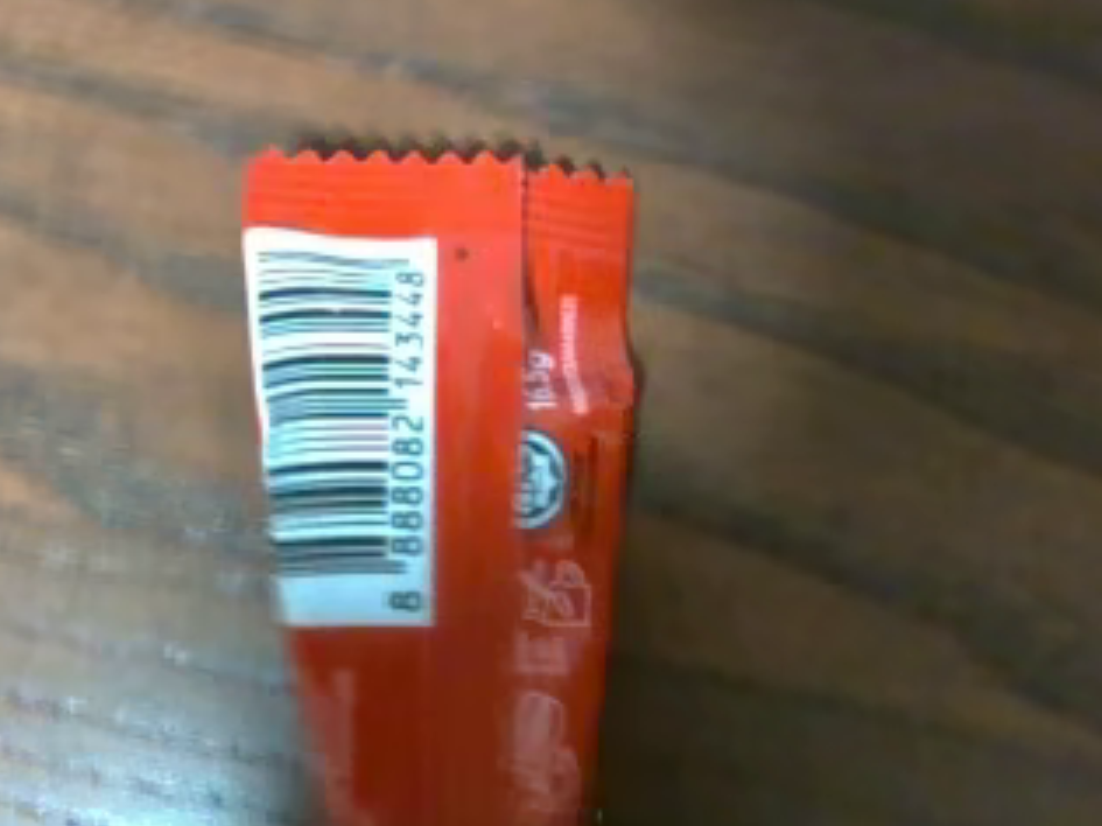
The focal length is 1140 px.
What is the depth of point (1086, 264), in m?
0.097
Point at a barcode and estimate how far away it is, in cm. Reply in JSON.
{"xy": [341, 285], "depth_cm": 9.6}
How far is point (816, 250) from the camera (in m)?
0.100
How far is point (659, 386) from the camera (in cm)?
10.1
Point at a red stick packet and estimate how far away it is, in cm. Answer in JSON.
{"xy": [432, 264], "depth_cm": 9.6}
